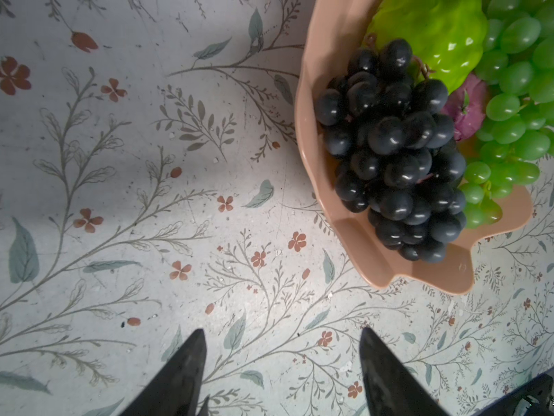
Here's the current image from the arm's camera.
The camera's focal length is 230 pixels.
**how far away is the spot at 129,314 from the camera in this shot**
about 15.9 centimeters

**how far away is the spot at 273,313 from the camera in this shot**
about 19.9 centimeters

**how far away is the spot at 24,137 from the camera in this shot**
about 13.1 centimeters

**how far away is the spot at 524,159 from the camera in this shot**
about 18.2 centimeters

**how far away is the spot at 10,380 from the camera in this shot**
about 14.0 centimeters

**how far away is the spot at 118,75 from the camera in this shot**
about 14.3 centimeters

